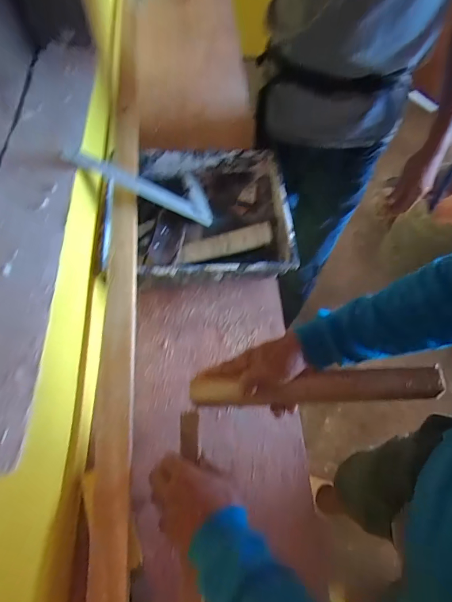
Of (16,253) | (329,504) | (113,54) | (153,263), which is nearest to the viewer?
(16,253)

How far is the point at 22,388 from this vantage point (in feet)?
1.14

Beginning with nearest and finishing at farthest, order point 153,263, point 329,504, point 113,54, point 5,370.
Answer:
point 5,370, point 153,263, point 113,54, point 329,504

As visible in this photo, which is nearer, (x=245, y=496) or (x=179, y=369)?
(x=245, y=496)

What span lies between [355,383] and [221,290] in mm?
274

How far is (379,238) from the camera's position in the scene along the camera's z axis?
1.55 m

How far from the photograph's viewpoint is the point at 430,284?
362mm

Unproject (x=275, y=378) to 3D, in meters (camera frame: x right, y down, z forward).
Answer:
(0.059, 0.092, 0.408)

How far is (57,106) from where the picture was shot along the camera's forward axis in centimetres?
52.7

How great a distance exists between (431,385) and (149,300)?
426mm

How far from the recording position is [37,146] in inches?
19.51

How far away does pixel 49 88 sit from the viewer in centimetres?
54.4

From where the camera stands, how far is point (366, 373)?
41.5 centimetres

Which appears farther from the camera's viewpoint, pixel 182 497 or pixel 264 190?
pixel 264 190

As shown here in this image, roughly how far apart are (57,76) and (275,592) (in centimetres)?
72.2

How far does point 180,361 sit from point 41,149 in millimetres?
373

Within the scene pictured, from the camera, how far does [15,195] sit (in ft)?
1.50

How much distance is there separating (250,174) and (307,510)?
602 mm

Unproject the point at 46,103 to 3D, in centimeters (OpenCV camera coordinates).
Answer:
(-27.9, -30.8, 53.3)

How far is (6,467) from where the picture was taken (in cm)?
30.6

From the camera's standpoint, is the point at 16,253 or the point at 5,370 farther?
the point at 16,253

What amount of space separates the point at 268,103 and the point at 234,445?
0.57 metres

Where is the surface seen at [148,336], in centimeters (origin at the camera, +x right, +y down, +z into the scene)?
(-12.7, 5.8, 56.2)
